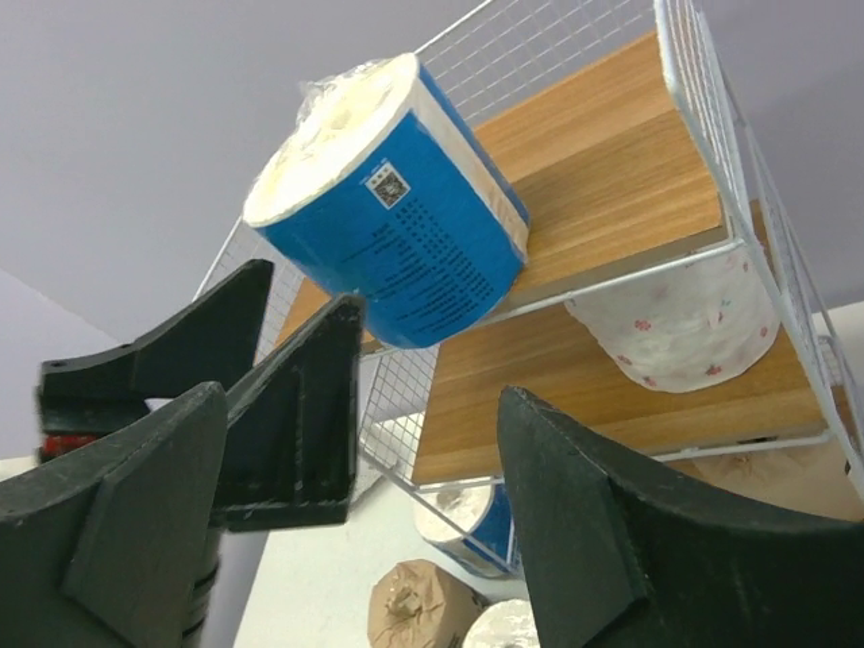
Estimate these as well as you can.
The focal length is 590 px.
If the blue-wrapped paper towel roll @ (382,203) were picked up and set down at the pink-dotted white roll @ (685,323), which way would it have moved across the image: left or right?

Right

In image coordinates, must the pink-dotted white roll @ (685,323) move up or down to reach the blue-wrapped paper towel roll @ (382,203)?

Up

